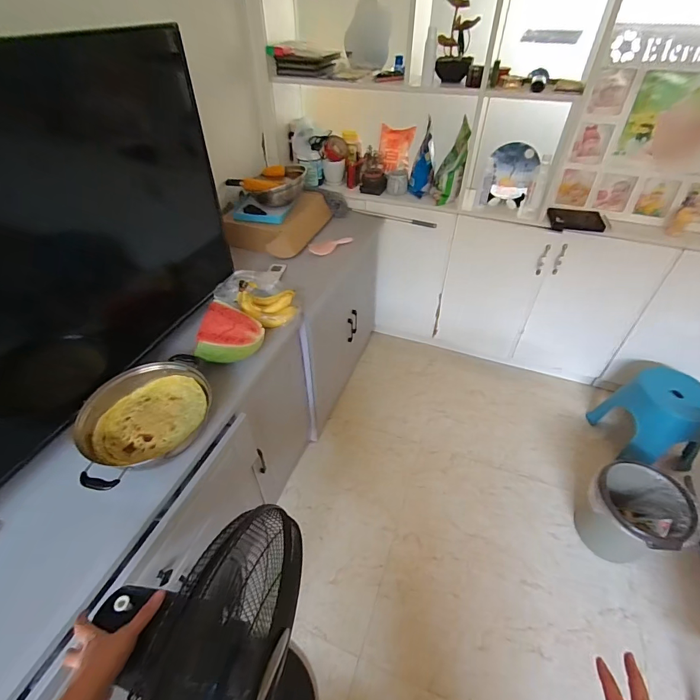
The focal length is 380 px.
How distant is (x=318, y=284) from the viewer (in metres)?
1.466

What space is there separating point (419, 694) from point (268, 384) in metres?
1.001

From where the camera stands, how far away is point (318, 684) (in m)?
1.102

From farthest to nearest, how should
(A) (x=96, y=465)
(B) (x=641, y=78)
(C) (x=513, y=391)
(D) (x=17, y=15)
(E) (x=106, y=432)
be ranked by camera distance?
(C) (x=513, y=391) > (B) (x=641, y=78) > (D) (x=17, y=15) > (E) (x=106, y=432) > (A) (x=96, y=465)

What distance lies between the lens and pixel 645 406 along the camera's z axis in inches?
60.61

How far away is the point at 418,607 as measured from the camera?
1.251 metres

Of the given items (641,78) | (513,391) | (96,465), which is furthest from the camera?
(513,391)

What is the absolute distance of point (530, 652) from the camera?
1.216 meters

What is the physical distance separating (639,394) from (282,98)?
195.2cm

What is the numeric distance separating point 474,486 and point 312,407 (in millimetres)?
735

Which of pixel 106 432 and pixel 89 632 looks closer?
pixel 89 632

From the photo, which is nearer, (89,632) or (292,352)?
(89,632)

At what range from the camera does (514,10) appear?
1333 mm

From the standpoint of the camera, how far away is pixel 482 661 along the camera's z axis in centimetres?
112.1

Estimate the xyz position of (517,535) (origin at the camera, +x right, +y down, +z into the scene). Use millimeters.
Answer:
(628, 697, 1431)

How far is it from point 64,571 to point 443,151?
1853mm

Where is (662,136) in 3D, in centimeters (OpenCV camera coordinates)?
(111.7, -76.3, 136.2)

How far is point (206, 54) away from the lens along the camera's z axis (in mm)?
1391

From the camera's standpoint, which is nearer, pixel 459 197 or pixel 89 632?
pixel 89 632

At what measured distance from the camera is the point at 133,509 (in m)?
0.720

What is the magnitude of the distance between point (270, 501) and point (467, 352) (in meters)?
1.279

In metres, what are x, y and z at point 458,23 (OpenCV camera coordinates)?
(0.383, -1.158, 1.351)

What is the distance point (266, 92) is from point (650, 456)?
2138 millimetres
